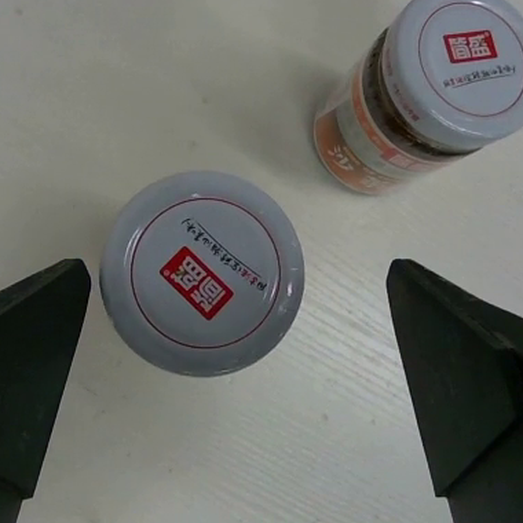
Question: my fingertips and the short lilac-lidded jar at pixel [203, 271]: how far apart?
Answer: about 12 millimeters

